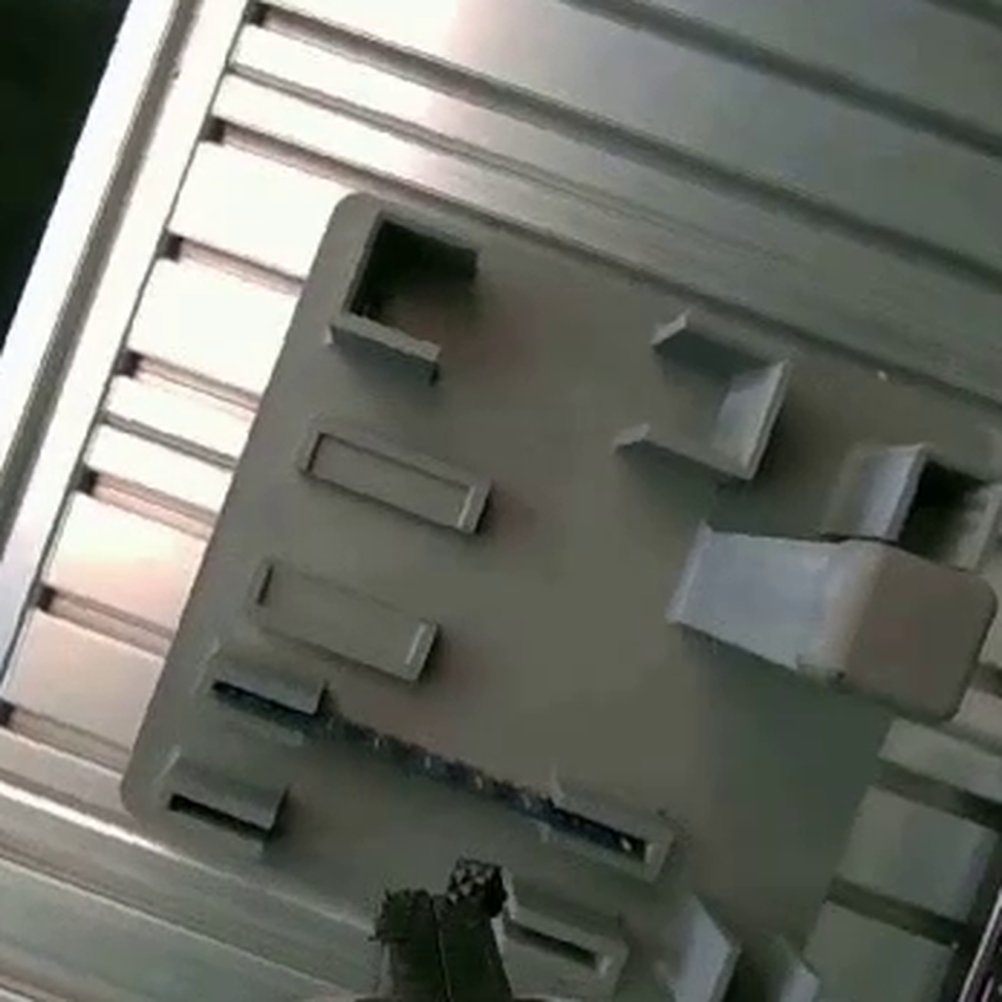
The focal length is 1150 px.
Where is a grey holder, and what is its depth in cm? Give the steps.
Position in the image: (873, 622)
Edges: (807, 677), (859, 540)
Size in the image = √((859 - 807)² + (677 - 540)²) = 147 px
Physical size ≈ 2.9 cm
Distance from the camera = focal length · physical size / size in the image = 1150 · 2.9 / 147 = 22.7 cm
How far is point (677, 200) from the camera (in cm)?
36.4
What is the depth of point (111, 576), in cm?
36.8
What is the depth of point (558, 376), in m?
0.358
